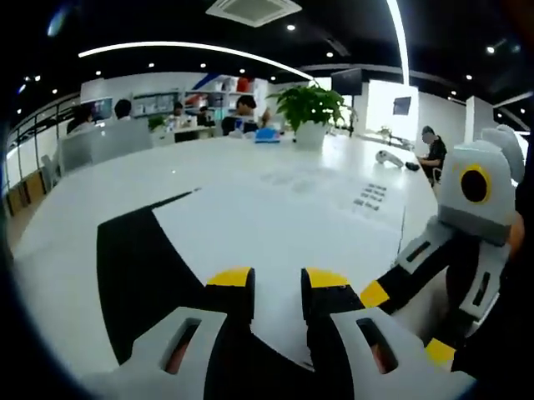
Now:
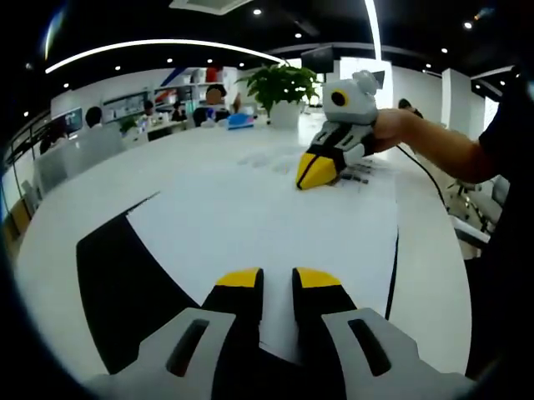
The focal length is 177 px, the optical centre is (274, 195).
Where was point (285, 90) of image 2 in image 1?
[313, 110]
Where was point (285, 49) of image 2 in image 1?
[316, 67]
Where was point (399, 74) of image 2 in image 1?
[425, 100]
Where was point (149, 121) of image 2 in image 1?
[178, 122]
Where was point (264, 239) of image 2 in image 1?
[280, 248]
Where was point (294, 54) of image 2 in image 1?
[325, 73]
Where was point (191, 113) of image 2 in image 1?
[220, 121]
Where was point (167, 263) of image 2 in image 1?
[189, 257]
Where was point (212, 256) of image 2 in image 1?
[231, 256]
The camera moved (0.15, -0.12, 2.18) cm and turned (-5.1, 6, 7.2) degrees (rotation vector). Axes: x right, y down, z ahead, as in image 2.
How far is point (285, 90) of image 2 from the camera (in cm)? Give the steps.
In image 1: (313, 110)
Lens distortion: too large to triangulate
Estimated depth ≈ 64.7 cm
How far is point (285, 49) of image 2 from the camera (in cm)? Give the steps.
In image 1: (316, 67)
Lens distortion: too large to triangulate
Estimated depth ≈ 415.3 cm
